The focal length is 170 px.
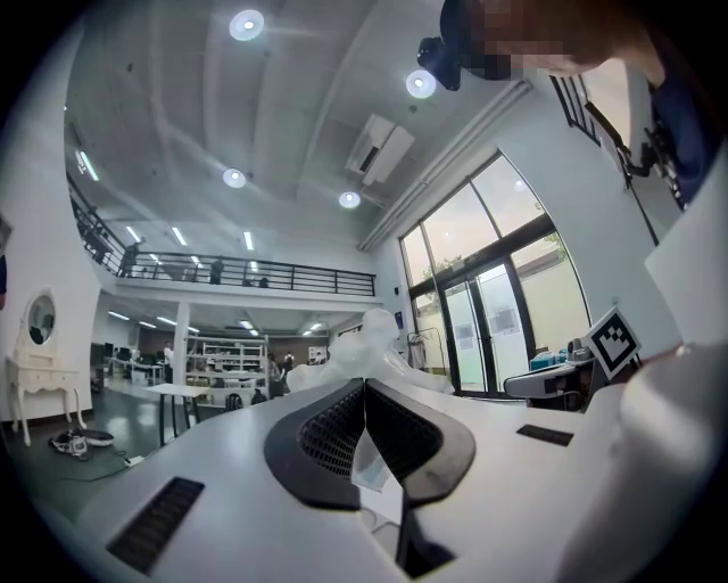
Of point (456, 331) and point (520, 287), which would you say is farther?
point (456, 331)

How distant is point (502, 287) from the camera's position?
2.539 metres

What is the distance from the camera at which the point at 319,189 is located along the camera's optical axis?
15.346 feet

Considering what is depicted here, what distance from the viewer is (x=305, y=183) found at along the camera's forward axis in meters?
4.445

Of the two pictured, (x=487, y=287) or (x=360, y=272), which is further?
(x=360, y=272)

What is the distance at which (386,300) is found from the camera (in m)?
5.123

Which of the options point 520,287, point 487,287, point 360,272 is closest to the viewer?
point 520,287

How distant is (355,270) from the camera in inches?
219.13

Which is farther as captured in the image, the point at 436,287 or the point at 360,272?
the point at 360,272

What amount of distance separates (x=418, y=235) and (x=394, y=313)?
89.74 inches

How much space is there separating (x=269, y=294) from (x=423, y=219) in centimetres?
440.8

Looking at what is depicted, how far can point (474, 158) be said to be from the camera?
2663 mm

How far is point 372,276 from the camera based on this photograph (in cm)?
571.3

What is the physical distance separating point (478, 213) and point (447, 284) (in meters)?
1.628

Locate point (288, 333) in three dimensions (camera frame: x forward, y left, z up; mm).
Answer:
(6526, 3060, -1649)

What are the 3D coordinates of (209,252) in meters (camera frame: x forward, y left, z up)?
(4.783, 5.452, 1.430)

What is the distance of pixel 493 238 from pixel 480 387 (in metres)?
2.818

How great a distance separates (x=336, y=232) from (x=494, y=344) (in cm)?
536.4

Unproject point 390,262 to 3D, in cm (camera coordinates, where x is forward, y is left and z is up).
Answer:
(504.7, -80.6, 90.1)

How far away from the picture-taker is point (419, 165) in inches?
143.46

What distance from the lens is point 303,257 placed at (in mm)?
4969

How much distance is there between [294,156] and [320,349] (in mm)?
6724

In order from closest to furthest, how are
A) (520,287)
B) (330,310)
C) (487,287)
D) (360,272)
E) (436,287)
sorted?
(520,287) → (487,287) → (436,287) → (330,310) → (360,272)
